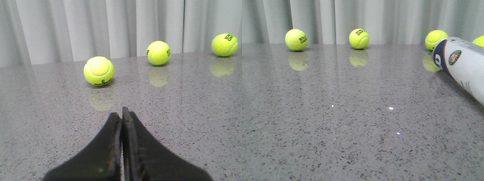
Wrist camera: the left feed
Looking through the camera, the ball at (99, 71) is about 40 cm away.
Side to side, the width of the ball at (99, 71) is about 7 cm.
